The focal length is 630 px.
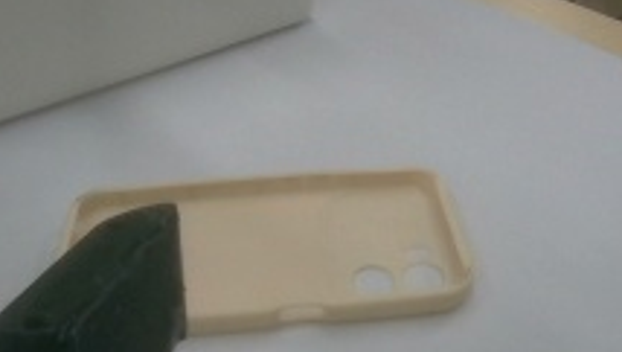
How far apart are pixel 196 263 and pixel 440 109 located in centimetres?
16.8

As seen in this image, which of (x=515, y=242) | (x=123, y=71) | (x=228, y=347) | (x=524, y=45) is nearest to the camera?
(x=228, y=347)

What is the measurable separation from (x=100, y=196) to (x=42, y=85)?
0.097m

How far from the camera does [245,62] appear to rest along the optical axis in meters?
0.400

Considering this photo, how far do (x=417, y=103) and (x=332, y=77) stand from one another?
0.057 metres

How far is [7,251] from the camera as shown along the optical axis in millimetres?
279

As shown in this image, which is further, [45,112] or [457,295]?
[45,112]

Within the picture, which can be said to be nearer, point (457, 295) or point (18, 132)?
point (457, 295)

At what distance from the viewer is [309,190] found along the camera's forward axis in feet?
0.980

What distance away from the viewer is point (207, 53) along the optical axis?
409mm

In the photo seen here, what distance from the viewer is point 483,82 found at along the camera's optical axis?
377 millimetres

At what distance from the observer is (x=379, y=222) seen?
0.282 metres

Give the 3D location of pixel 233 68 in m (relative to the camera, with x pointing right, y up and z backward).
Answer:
(-0.046, 0.066, -0.396)

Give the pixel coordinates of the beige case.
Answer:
(295, 248)

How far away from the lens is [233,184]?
297 mm

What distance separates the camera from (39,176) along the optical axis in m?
0.318

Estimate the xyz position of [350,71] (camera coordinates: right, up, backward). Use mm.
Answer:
(25, 64, -390)

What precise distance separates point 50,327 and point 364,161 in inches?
10.36
